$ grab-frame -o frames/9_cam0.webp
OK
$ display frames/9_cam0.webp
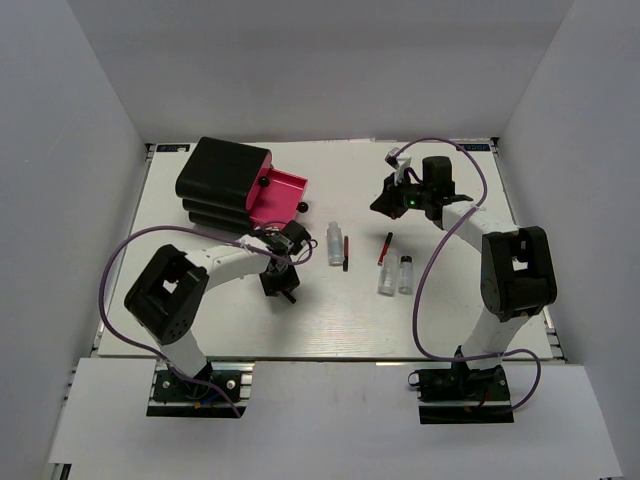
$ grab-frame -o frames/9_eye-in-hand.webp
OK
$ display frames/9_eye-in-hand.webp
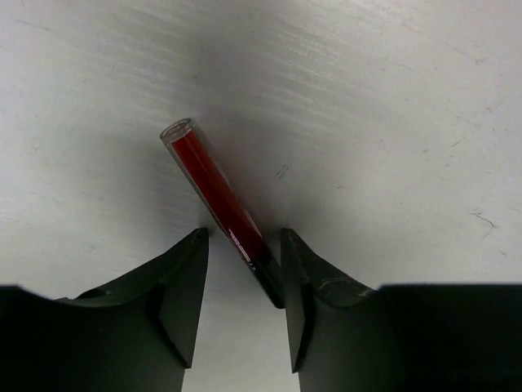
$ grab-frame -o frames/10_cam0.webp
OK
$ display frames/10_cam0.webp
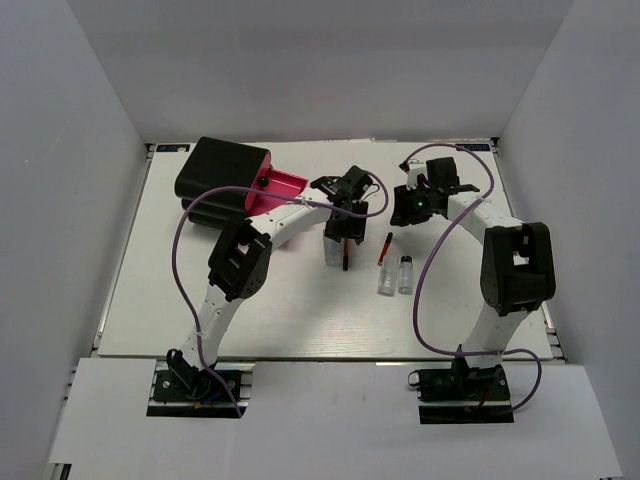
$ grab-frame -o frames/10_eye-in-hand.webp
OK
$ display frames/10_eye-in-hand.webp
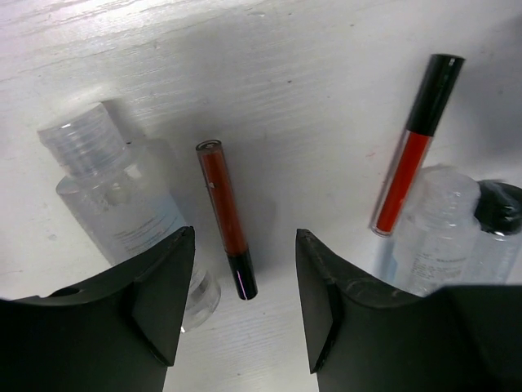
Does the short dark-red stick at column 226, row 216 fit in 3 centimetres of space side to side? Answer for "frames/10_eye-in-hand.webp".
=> Yes
